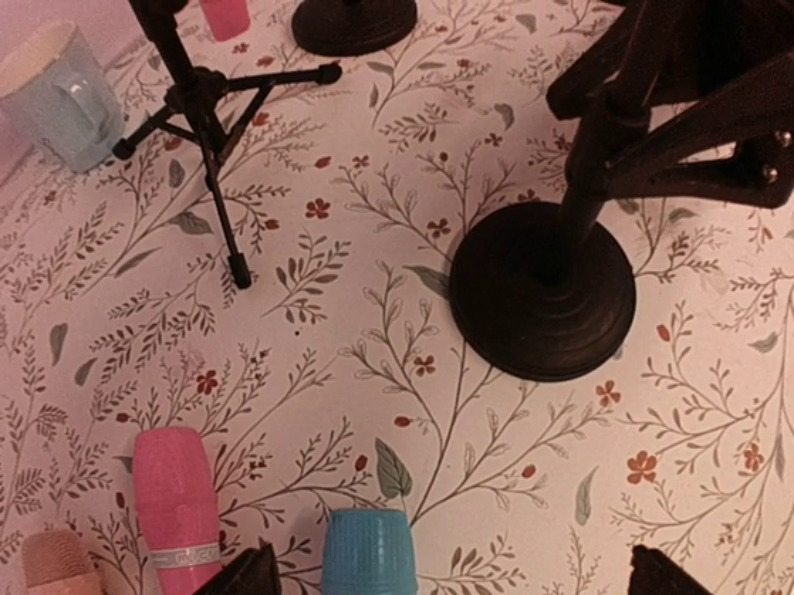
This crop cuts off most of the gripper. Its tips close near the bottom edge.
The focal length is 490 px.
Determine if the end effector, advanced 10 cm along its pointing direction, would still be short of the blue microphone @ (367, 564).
Nope.
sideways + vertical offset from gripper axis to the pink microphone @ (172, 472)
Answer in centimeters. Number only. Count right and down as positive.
-13.4, 5.9
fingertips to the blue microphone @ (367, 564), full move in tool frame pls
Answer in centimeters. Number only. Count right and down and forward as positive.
-3.7, 8.5, 6.8
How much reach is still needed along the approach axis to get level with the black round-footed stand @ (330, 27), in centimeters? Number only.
35.7
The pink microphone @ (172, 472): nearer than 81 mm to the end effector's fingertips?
Nope.
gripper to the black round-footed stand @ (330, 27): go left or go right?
left
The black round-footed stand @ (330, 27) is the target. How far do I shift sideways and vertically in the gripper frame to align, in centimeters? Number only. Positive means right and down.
-10.2, -17.2
